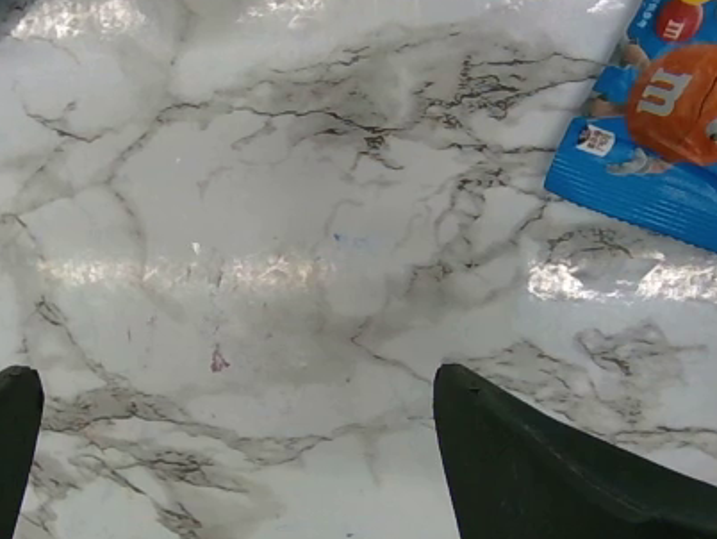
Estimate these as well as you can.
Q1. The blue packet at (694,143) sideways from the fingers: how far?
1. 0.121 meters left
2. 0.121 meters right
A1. 2

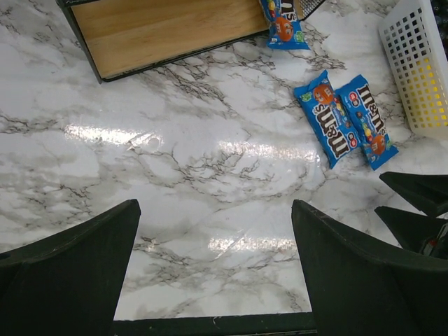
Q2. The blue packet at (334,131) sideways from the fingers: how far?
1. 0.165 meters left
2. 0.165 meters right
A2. 2

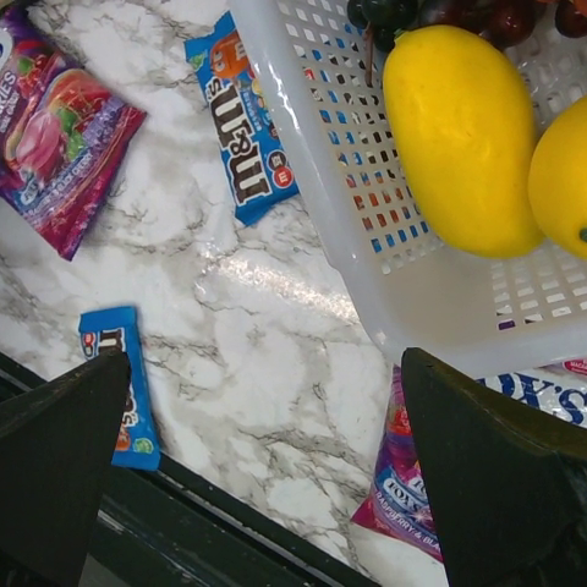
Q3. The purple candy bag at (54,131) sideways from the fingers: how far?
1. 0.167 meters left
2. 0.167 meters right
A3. 1

